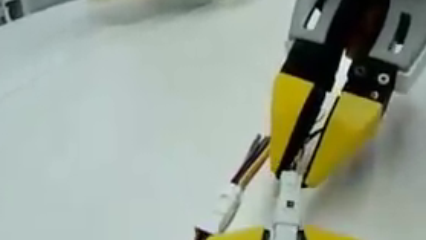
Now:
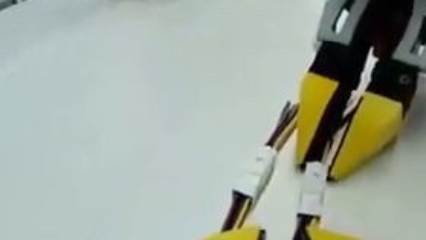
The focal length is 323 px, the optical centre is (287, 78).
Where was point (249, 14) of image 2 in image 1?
[229, 39]
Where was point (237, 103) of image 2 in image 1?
[211, 130]
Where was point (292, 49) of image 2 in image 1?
[269, 75]
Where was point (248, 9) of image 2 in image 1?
[228, 34]
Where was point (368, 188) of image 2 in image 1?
[334, 215]
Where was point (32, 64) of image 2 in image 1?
[18, 88]
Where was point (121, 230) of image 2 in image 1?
out of view
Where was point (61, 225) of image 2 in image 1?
out of view
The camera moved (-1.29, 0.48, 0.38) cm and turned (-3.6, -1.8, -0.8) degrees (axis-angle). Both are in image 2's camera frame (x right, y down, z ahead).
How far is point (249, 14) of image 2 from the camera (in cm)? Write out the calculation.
In image 1: (229, 39)
Lens distortion: small
With the camera's turn undone = (229, 39) rotated by (3.6, 1.8, 0.8) degrees = (240, 18)
Disparity in x = 240 - 249 = -9 px, too small to triangulate
Depth ~ 43.2 cm
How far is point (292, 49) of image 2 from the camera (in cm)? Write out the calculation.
In image 1: (269, 75)
Lens distortion: small
With the camera's turn undone = (269, 75) rotated by (3.6, 1.8, 0.8) degrees = (279, 54)
Disparity in x = 279 - 292 = -13 px
Pixels from centre = 279 - 287 = -8 px
Depth = (focal length * move right - pixels from centre * move ahead) / disparity = (323 * (-1.29) - (-8) * 0.38) / (-13) = (-416.67 - (-3.04)) / (-13) = -413.63 / (-13) = 31.8 cm
